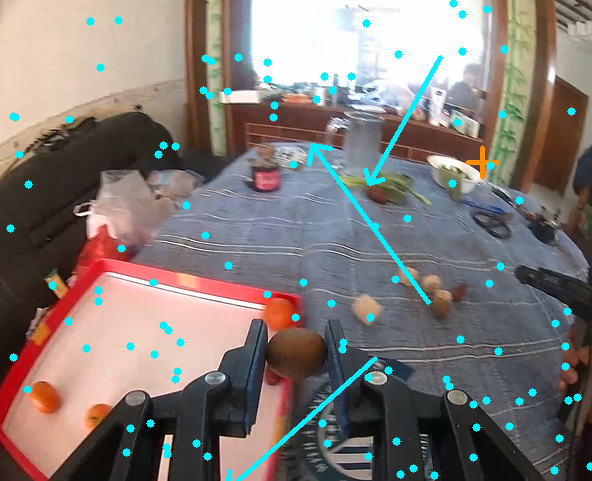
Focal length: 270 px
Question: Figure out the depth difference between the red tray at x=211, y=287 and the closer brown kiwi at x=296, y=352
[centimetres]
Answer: 17.1 centimeters

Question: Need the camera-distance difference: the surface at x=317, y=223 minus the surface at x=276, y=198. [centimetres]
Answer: -6.4 centimeters

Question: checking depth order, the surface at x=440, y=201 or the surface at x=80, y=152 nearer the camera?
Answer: the surface at x=440, y=201

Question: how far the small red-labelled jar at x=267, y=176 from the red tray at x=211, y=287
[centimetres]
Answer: 28.0 centimeters

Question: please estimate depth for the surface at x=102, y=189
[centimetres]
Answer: 62.4 centimeters

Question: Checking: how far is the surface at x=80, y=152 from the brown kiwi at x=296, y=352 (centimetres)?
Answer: 116.3 centimeters

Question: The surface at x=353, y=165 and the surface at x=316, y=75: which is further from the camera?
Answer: the surface at x=316, y=75

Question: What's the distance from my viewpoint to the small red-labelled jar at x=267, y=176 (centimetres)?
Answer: 49.5 centimeters

